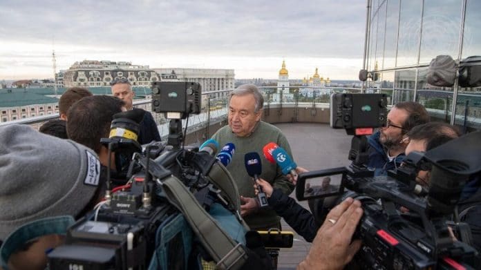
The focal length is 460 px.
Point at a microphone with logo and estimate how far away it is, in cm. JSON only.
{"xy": [255, 174], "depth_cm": 194.1}
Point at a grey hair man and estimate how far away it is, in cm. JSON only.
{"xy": [248, 142], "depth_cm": 229.9}
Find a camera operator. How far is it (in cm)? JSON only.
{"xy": [95, 127], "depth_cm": 170.7}
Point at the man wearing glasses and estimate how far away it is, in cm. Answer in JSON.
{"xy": [394, 137], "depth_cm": 256.9}
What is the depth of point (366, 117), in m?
1.524
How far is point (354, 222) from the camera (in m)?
1.319
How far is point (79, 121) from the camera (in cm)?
170.8
